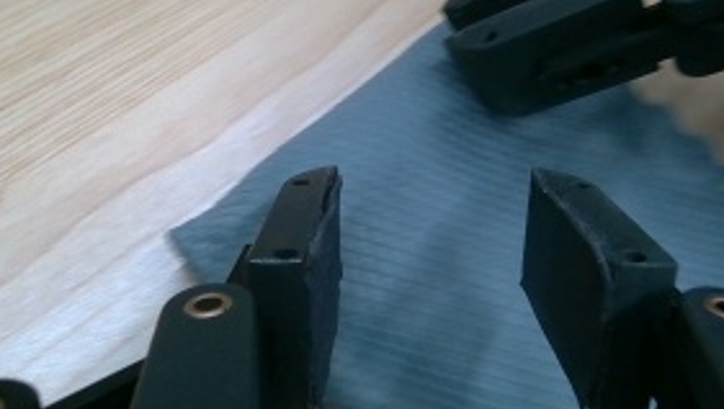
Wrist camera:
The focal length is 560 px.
> Estimate the distance that separates the point at (137, 32) and the point at (642, 255).
a: 83 millimetres
b: 130 millimetres
c: 203 millimetres
b
> What distance is the point at (624, 65) from the camera at?
a: 370 millimetres
b: 109 millimetres
c: 682 millimetres
d: 200 millimetres
b
> What's the distance to the point at (642, 255) from the camera position?
a: 35 millimetres
b: 9 millimetres
c: 18 millimetres
d: 68 millimetres
d
> What's the depth of the point at (137, 32) in this frame?
a: 144 millimetres
b: 279 millimetres
a
